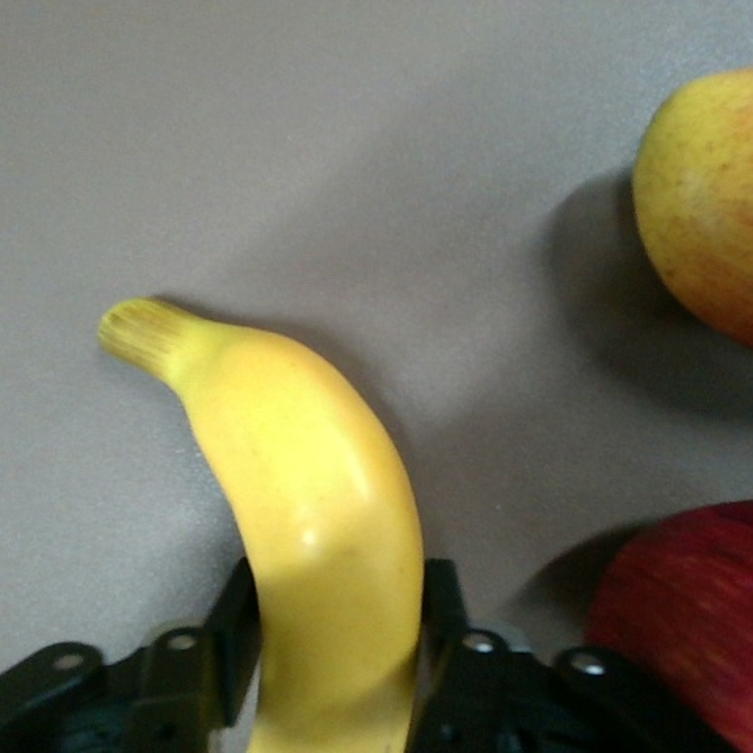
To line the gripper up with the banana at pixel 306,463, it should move 1 centimeter to the left and 5 centimeters up.
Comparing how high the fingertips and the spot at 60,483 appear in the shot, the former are lower.
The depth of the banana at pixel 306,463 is 13 centimeters.
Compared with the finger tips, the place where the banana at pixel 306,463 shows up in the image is higher.
